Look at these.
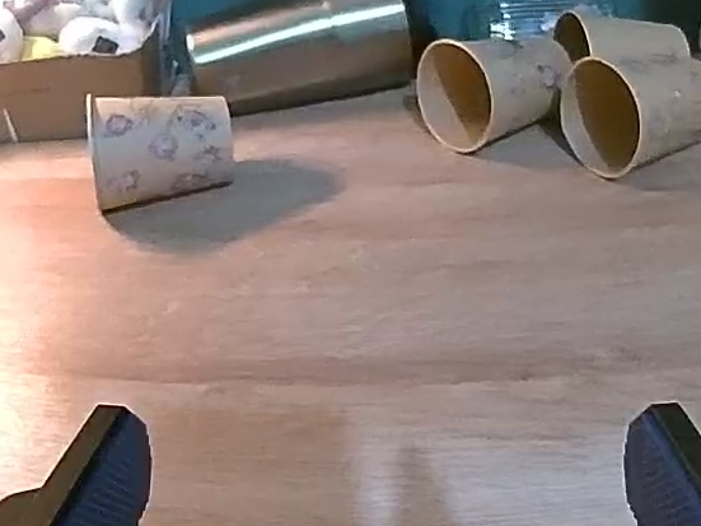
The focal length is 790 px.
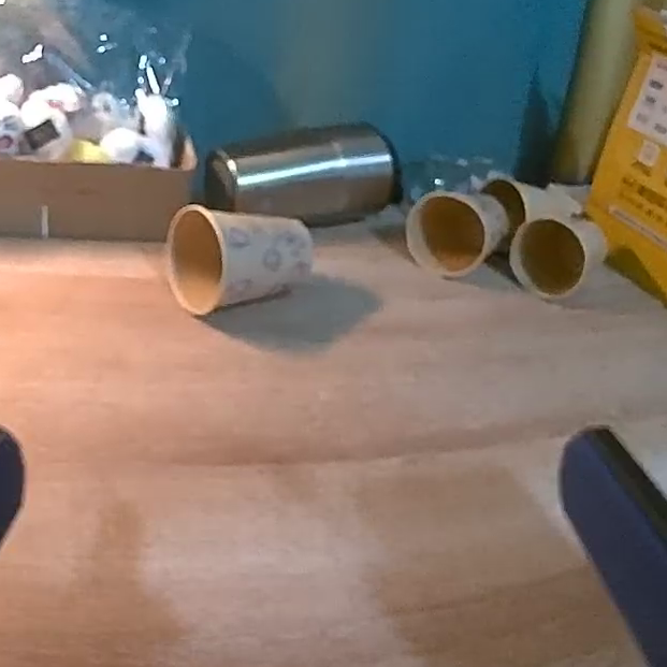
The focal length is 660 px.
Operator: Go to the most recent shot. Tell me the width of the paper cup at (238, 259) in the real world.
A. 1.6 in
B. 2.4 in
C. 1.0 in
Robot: B.
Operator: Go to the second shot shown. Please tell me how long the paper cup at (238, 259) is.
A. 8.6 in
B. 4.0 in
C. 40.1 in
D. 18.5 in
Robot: B.
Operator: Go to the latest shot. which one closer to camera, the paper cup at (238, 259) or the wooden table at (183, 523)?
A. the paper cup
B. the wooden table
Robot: B.
